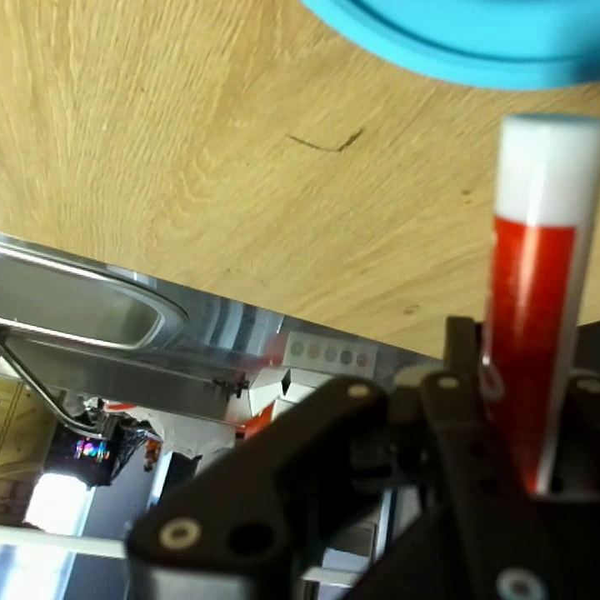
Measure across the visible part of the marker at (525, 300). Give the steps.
Physical size ≈ 1.7 cm
Endpoints: (489, 296), (579, 308)
Apparent size = sqrt((579 - 489)^2 + (308 - 296)^2) = 91 px
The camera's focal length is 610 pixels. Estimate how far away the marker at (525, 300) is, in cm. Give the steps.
Depth = focal length * physical size / apparent size = 610 * 1.7 / 91 = 11.4 cm
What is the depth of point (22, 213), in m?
0.43
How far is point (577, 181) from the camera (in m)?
0.11
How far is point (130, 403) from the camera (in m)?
1.00
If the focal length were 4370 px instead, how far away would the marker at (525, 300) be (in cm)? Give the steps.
Depth = focal length * physical size / apparent size = 4370 * 1.7 / 91 = 81.6 cm
